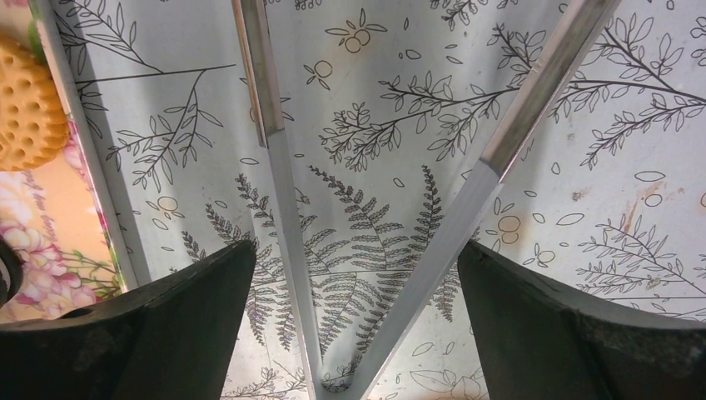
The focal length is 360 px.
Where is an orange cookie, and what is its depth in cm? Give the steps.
Location: (32, 118)
Edge pixels: (34, 56), (34, 167)
Apparent span = 167 − 56 = 111 px
Actual span ≈ 3.8 cm
Distance = focal length × actual span / apparent span = 360 × 3.8 / 111 = 12.3 cm
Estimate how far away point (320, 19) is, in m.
0.117
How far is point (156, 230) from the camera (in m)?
0.152
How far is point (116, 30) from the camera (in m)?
0.120
